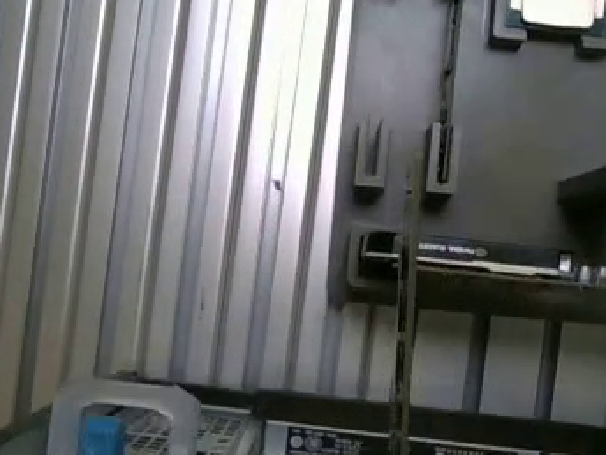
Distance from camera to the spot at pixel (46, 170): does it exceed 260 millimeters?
Yes.
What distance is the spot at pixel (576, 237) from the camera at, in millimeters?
361 millimeters.
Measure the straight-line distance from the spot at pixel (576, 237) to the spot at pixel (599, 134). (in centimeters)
5.6 centimeters.
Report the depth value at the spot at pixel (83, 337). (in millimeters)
369 millimeters.
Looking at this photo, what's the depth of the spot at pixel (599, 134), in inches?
14.3 inches.
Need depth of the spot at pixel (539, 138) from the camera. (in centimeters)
36.5 centimeters.
